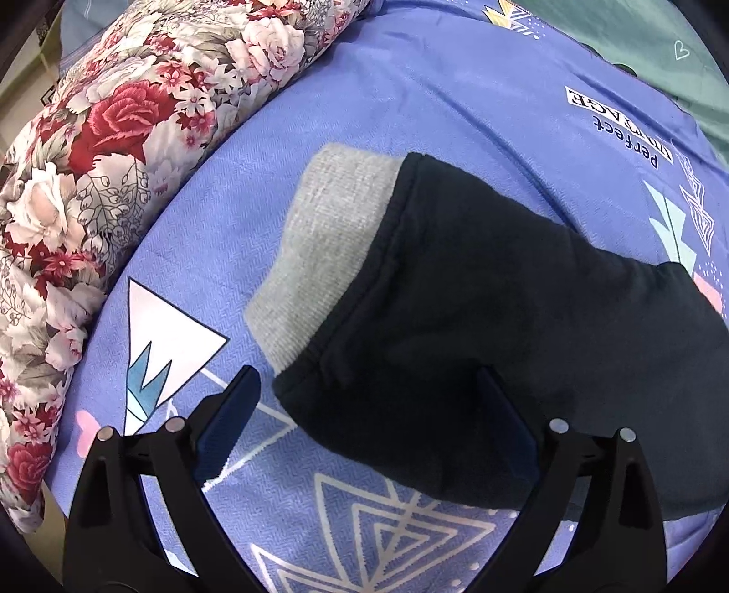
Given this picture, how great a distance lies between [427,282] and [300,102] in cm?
21.6

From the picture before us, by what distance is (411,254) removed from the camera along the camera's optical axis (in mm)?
104

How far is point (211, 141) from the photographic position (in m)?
0.178

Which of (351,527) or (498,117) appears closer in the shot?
(351,527)

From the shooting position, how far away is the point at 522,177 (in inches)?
6.57

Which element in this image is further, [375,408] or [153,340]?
[153,340]

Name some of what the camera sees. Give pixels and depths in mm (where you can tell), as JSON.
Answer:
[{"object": "floral quilt", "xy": [105, 150]}, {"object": "grey ribbed cuff", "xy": [328, 246], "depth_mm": 105}, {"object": "purple patterned sheet", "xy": [433, 100], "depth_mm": 196}]

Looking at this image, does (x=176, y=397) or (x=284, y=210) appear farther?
(x=284, y=210)

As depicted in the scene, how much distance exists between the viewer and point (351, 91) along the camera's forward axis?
210 mm

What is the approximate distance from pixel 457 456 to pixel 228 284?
0.149 m

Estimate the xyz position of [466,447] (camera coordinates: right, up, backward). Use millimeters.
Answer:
(43, -65, -98)

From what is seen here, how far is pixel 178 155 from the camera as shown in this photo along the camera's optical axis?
15.2 cm

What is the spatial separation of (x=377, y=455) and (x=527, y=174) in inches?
7.85

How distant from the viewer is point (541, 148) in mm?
173

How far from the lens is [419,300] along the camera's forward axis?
0.105 metres

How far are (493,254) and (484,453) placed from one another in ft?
0.276

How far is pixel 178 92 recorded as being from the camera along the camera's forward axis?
0.126 m

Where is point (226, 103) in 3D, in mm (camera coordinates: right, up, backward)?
(-110, 149, -167)
